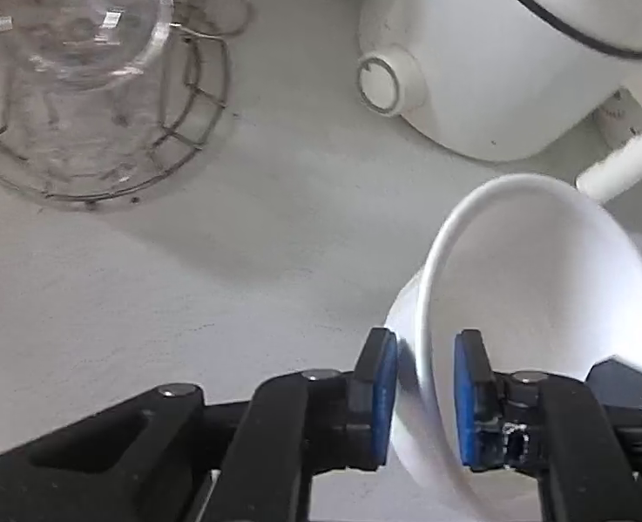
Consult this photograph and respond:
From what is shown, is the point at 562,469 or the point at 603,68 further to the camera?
the point at 603,68

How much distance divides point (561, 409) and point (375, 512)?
0.238 metres

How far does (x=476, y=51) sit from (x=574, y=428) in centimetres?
27.8

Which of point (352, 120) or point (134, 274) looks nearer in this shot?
point (134, 274)

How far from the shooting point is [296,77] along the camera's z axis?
38.8cm

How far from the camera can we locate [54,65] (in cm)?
20.9

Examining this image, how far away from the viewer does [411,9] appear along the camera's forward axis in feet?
1.119

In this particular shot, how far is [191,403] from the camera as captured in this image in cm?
9.7

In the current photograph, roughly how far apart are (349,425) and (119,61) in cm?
15.7

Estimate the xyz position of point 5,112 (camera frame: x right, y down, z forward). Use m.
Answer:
(-0.171, -0.073, 0.314)

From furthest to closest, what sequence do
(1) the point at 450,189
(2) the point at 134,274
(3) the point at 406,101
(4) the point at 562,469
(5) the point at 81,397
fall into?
(1) the point at 450,189
(3) the point at 406,101
(2) the point at 134,274
(5) the point at 81,397
(4) the point at 562,469

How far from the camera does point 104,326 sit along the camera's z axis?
0.983ft

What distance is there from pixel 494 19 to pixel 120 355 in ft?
0.800

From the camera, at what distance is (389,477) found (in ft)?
1.040

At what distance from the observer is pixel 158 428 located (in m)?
0.089

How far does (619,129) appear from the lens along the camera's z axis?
0.429m

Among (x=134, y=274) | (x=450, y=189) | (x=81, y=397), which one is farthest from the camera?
(x=450, y=189)

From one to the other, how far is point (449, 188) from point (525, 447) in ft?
0.998

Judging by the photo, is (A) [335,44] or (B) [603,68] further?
(A) [335,44]

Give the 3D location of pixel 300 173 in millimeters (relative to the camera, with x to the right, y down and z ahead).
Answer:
(-12, -48, 364)

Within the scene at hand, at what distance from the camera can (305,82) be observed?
388mm

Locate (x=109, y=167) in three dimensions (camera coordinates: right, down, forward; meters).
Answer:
(-0.111, -0.046, 0.326)

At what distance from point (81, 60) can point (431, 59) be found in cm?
20.5
